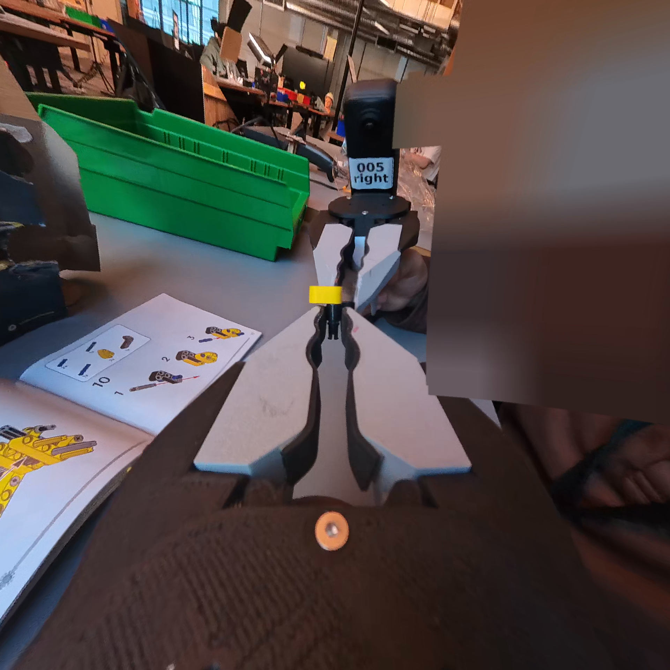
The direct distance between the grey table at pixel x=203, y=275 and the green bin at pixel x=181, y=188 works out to 0.11m.
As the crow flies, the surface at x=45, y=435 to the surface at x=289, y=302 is 0.22m.
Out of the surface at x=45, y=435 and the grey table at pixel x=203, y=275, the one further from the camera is the grey table at pixel x=203, y=275.
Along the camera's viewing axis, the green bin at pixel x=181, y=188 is 0.32m out.
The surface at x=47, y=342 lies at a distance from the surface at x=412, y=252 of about 0.30m.
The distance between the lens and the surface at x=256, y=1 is 4.77m.
